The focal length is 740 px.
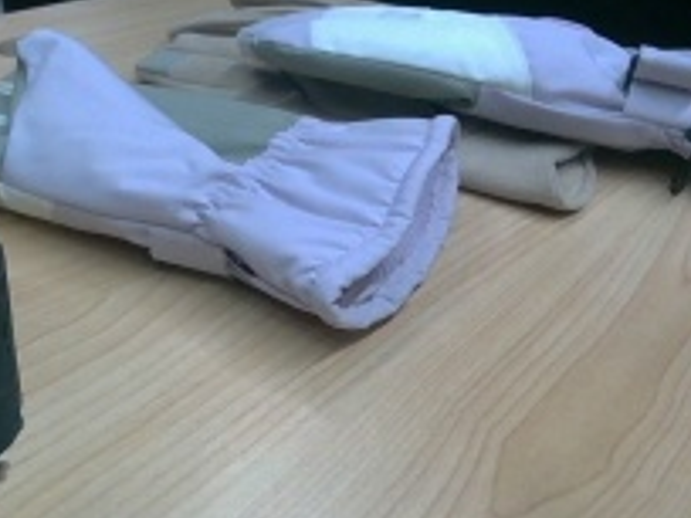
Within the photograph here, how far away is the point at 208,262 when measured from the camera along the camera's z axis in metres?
0.224

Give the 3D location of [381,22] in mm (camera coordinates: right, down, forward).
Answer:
(15, -103, 321)

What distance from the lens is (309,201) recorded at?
0.727ft

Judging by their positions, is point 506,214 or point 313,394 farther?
point 506,214

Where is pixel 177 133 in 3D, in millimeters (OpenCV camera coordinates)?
(-58, -43, 248)

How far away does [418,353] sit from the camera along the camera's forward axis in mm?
210

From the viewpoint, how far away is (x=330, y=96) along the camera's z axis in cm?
33.7

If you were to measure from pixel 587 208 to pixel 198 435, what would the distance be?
0.185 meters

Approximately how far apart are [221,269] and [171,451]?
0.066 m

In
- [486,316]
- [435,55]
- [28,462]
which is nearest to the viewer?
[28,462]

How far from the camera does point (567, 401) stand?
0.197 metres

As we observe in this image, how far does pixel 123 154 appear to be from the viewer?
23.8 centimetres

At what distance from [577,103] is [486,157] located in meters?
0.042

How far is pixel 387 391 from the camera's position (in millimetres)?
196

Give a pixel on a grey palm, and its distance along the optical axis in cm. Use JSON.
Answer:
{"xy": [154, 167], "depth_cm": 23.3}

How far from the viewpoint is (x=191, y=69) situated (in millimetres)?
375

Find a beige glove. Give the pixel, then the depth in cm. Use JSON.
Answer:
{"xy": [523, 170], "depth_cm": 29.4}

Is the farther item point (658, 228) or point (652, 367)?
point (658, 228)

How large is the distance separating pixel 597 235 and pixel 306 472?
0.156 metres
